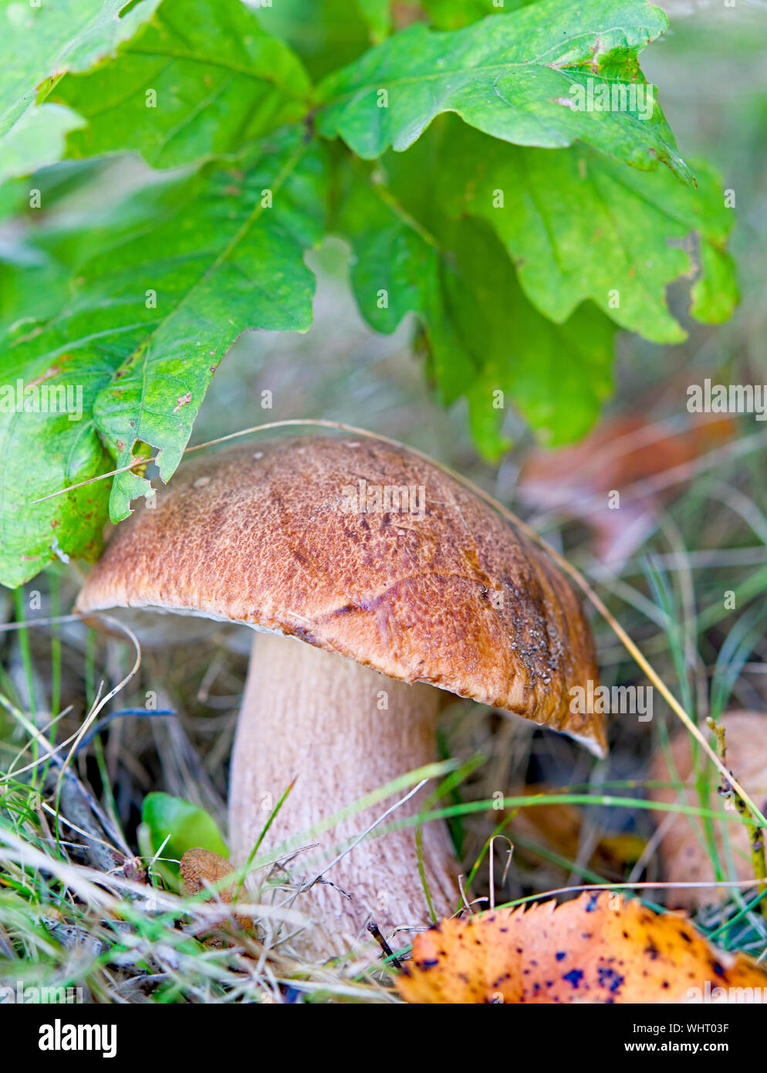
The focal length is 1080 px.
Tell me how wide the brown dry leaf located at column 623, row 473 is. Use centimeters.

roughly 4.2 centimeters

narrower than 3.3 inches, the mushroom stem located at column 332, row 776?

Yes.

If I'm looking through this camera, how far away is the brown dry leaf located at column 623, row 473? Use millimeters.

That's 374 millimeters.

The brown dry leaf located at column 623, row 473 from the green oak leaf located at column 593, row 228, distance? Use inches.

Looks like 5.6 inches.

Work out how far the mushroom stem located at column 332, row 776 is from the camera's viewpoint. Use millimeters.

The mushroom stem located at column 332, row 776 sits about 228 millimeters away.

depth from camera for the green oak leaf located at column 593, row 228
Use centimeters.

Maybe 24.5 centimeters.

